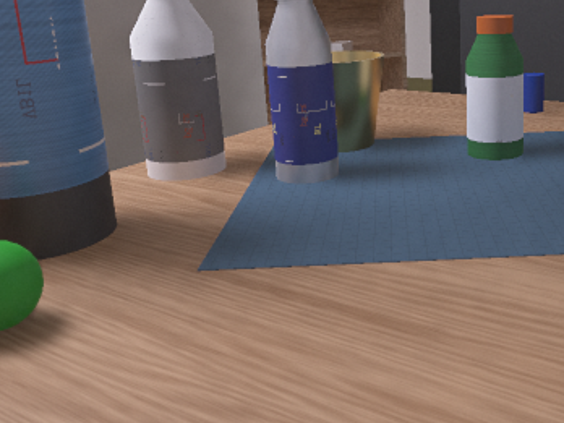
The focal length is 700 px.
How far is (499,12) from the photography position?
1.003 m

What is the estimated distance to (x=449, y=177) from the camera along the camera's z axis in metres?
0.528

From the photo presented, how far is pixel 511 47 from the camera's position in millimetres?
537

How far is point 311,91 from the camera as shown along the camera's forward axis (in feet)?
1.715

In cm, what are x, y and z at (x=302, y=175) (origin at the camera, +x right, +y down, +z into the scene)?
(1.7, -2.8, 54.4)

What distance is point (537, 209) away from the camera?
444 mm

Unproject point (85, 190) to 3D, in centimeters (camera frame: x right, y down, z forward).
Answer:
(-11.7, -1.5, 45.4)

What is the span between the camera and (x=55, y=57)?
0.423 meters

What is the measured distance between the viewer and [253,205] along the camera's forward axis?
508 millimetres

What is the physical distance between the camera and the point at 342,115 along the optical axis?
1.996 ft

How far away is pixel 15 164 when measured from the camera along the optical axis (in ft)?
1.409
